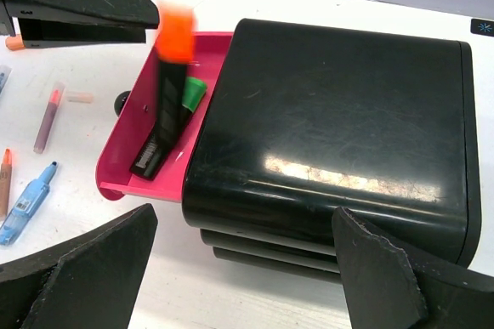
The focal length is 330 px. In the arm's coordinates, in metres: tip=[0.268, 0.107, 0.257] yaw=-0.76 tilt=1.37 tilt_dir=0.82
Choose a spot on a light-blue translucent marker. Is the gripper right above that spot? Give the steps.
Light-blue translucent marker: at (36, 190)
Going straight down, the gripper lands at: (268, 294)
Offset right in the picture ≈ -0.295 m
Offset up in the picture ≈ 0.126 m
Picture right, in the arm's axes = (cos(yaw), sin(yaw)) = (cos(-0.76), sin(-0.76)) = (0.725, -0.689)
Picture up, in the arm's axes = (-sin(yaw), cos(yaw)) = (0.689, 0.725)
Move = offset right · picture right + offset up · picture up = -0.295 · (0.725, -0.689) + 0.126 · (0.689, 0.725) = (-0.127, 0.295) m
Goal = tip + move = (0.268, 0.107) + (-0.127, 0.295) = (0.141, 0.402) m
Distance to move = √((-0.127)² + 0.295²) = 0.321 m
Lined up (within 0.02 m)? 0.321 ≥ 0.02, so no
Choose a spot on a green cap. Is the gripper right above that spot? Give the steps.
Green cap: at (195, 87)
Going straight down, the gripper lands at: (268, 294)
Offset right in the picture ≈ -0.060 m
Offset up in the picture ≈ 0.164 m
Picture right, in the arm's axes = (cos(yaw), sin(yaw)) = (cos(-0.76), sin(-0.76)) = (0.725, -0.689)
Picture up, in the arm's axes = (-sin(yaw), cos(yaw)) = (0.689, 0.725)
Move = offset right · picture right + offset up · picture up = -0.060 · (0.725, -0.689) + 0.164 · (0.689, 0.725) = (0.069, 0.160) m
Goal = tip + move = (0.268, 0.107) + (0.069, 0.160) = (0.337, 0.267) m
Distance to move = √(0.069² + 0.160²) = 0.174 m
Lined up (within 0.02 m)? 0.174 ≥ 0.02, so no
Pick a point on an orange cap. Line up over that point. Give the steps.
Orange cap: at (174, 44)
Going straight down, the gripper lands at: (268, 294)
Offset right in the picture ≈ -0.057 m
Offset up in the picture ≈ 0.142 m
Picture right, in the arm's axes = (cos(yaw), sin(yaw)) = (cos(-0.76), sin(-0.76)) = (0.725, -0.689)
Picture up, in the arm's axes = (-sin(yaw), cos(yaw)) = (0.689, 0.725)
Move = offset right · picture right + offset up · picture up = -0.057 · (0.725, -0.689) + 0.142 · (0.689, 0.725) = (0.057, 0.142) m
Goal = tip + move = (0.268, 0.107) + (0.057, 0.142) = (0.325, 0.249) m
Distance to move = √(0.057² + 0.142²) = 0.153 m
Lined up to begin with (within 0.02 m)? 0.153 ≥ 0.02, so no
